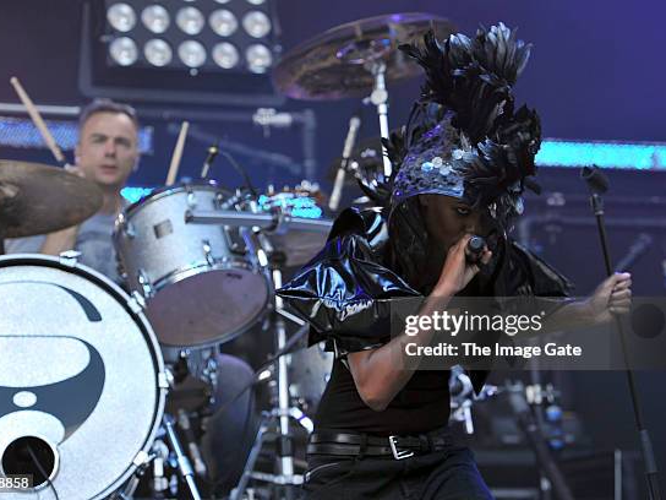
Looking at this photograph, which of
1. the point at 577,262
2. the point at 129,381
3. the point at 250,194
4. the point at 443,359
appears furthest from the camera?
the point at 577,262

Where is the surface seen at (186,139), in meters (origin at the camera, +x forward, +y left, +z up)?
(14.23, 0.96, 0.73)

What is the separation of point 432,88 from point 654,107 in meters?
8.22

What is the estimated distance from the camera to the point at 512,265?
6.62 meters

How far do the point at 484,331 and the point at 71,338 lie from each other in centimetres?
187

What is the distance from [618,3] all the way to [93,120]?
4052 mm

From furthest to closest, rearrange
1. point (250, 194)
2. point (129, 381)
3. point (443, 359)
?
point (250, 194)
point (129, 381)
point (443, 359)

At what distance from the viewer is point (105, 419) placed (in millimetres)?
7274

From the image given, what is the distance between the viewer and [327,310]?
586 cm

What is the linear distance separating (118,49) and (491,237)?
7.77 meters

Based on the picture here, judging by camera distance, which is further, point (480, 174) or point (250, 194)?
point (250, 194)

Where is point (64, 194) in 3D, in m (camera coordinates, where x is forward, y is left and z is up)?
(8.82, 1.09, 0.23)

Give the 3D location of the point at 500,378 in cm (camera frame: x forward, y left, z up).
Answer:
(1141, -88, -67)

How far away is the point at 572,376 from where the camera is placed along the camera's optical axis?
13.5 metres

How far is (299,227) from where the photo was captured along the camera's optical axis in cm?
887

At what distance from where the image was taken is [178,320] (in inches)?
368

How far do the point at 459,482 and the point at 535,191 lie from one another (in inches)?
39.9

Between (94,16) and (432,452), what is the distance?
827cm

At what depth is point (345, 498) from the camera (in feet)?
19.3

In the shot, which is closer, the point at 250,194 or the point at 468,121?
the point at 468,121

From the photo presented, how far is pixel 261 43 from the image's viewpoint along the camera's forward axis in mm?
13794

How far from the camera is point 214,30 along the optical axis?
44.9 ft

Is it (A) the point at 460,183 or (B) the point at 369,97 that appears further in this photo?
(B) the point at 369,97
